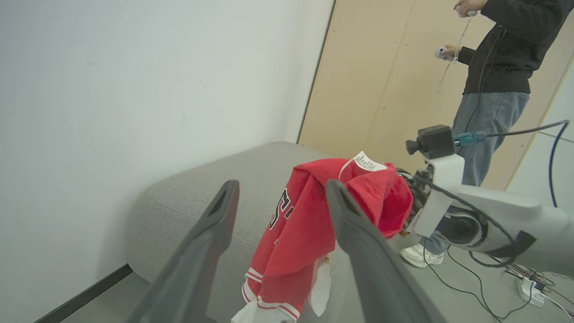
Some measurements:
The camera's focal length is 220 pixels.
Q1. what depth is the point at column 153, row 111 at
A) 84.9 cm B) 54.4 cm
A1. B

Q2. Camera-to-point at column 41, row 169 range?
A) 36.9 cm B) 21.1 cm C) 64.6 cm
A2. A

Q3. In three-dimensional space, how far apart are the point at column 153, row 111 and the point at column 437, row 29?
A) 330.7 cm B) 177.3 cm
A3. B

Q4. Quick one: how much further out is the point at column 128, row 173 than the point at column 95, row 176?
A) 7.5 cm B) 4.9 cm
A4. A

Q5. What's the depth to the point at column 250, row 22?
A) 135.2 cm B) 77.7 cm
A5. B

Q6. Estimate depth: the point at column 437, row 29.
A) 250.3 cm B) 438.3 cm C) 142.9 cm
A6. C

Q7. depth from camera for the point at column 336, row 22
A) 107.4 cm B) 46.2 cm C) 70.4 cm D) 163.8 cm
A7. D

